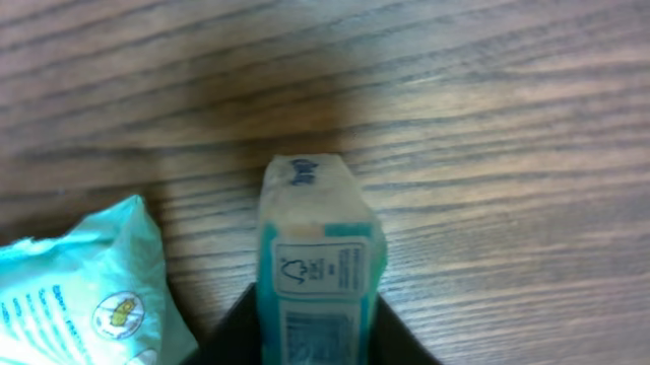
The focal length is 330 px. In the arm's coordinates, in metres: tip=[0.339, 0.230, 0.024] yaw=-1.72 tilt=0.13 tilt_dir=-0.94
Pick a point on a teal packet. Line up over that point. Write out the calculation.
Teal packet: at (91, 314)
Where the gripper would land: (314, 249)
Gap right in the image ≈ -0.061 m
Gap up in the image ≈ 0.002 m
Image right, in the arm's axes = (cos(yaw), sin(yaw)) = (cos(-1.72), sin(-1.72)) = (-0.149, -0.989)
Image up, in the arm's axes = (-sin(yaw), cos(yaw)) = (0.989, -0.149)
Move = gap right · image right + gap up · image up = -0.061 · (-0.149, -0.989) + 0.002 · (0.989, -0.149) = (0.011, 0.060) m
Target = tip + move = (0.339, 0.230) + (0.011, 0.060) = (0.350, 0.290) m
Length of the move = √(0.011² + 0.060²) = 0.061 m
Already lined up (within 0.02 m)? 0.061 ≥ 0.02, so no
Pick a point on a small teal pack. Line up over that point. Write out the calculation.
Small teal pack: at (321, 234)
Where the gripper would land: (314, 249)
Gap right in the image ≈ -0.001 m
Gap up in the image ≈ 0.034 m
Image right, in the arm's axes = (cos(yaw), sin(yaw)) = (cos(-1.72), sin(-1.72)) = (-0.149, -0.989)
Image up, in the arm's axes = (-sin(yaw), cos(yaw)) = (0.989, -0.149)
Move = gap right · image right + gap up · image up = -0.001 · (-0.149, -0.989) + 0.034 · (0.989, -0.149) = (0.034, -0.004) m
Target = tip + move = (0.339, 0.230) + (0.034, -0.004) = (0.373, 0.226) m
Length of the move = √(0.034² + (-0.004)²) = 0.034 m
Already lined up (within 0.02 m)? 0.034 ≥ 0.02, so no
